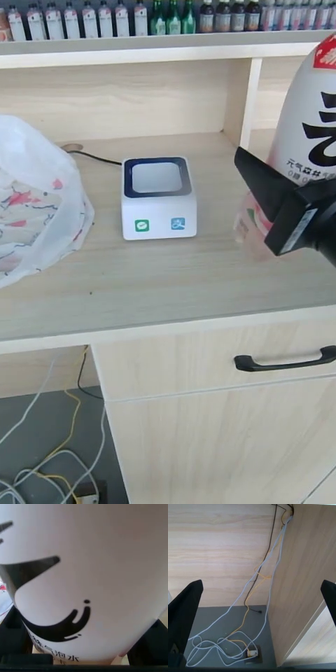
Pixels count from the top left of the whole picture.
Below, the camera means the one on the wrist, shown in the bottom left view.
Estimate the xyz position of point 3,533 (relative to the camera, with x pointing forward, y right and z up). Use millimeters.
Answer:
(45, -25, 17)

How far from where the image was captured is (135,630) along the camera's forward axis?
0.222ft

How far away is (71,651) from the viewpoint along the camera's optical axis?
7.0 cm

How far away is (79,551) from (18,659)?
0.165 ft

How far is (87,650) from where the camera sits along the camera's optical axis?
2.74 inches

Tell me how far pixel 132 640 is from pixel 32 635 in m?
0.05

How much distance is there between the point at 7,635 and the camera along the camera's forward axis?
72 millimetres

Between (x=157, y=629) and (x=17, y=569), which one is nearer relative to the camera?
(x=17, y=569)

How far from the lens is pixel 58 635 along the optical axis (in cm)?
6.5

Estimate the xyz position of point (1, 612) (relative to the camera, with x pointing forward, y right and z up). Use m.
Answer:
(0.321, -0.182, -0.053)

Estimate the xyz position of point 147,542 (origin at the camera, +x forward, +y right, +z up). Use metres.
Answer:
(0.044, 0.017, 0.012)

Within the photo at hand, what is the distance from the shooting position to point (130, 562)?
0.154 feet

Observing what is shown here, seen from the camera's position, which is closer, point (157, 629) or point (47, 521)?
point (47, 521)

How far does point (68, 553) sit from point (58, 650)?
1.89 inches

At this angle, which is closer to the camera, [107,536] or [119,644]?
[107,536]

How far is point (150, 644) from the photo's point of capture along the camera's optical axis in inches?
2.94

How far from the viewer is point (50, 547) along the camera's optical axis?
4.4 centimetres

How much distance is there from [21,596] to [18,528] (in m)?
0.03

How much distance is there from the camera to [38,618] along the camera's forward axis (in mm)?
61
